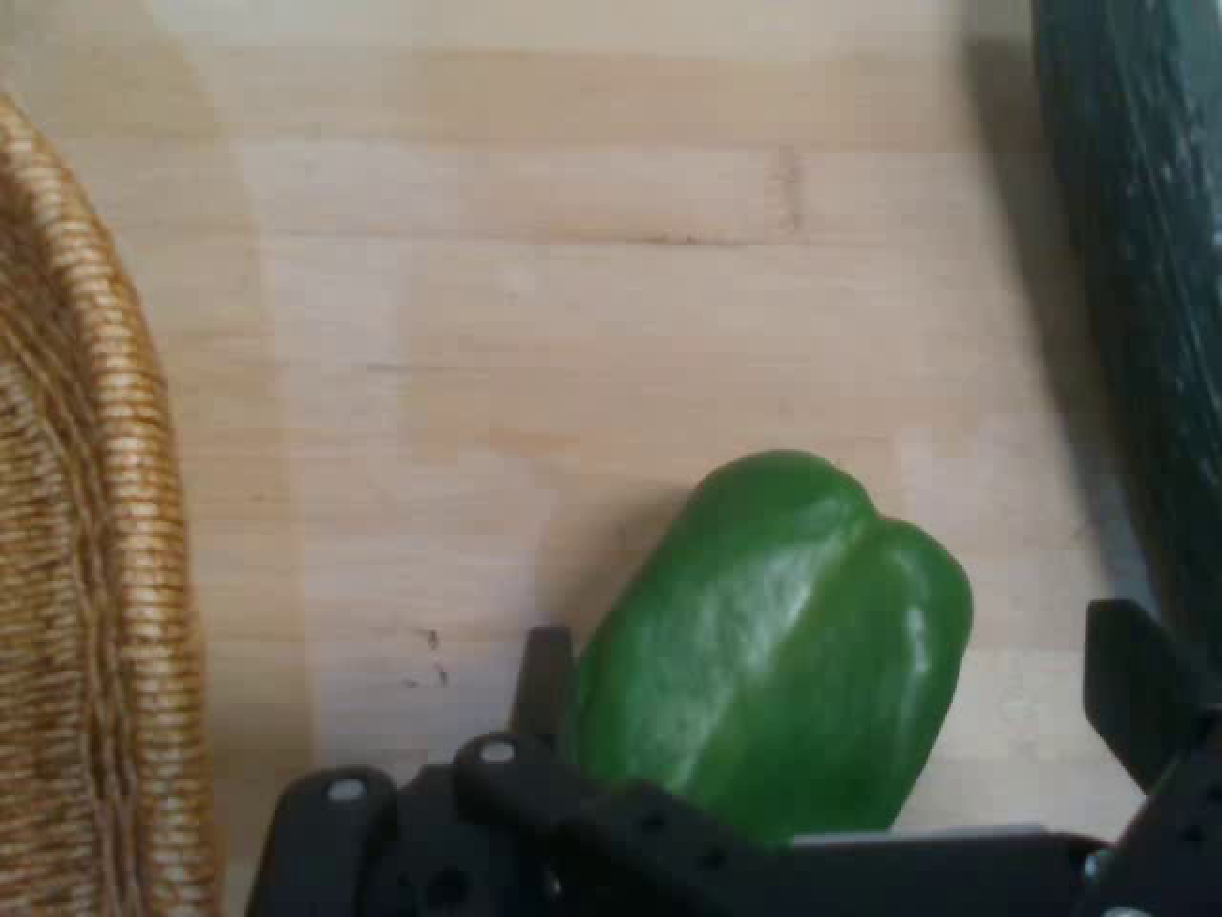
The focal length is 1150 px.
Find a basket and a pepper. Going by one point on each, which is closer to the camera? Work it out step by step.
Basket: at (104, 753), depth: about 25.2 cm
Pepper: at (770, 673), depth: about 20.3 cm
Compare the depths: 20.3 < 25.2
Closer: pepper
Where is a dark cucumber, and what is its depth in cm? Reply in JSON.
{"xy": [1131, 67], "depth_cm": 23.5}
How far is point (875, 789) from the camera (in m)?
0.203
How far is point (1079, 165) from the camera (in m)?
0.251
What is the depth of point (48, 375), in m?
0.255
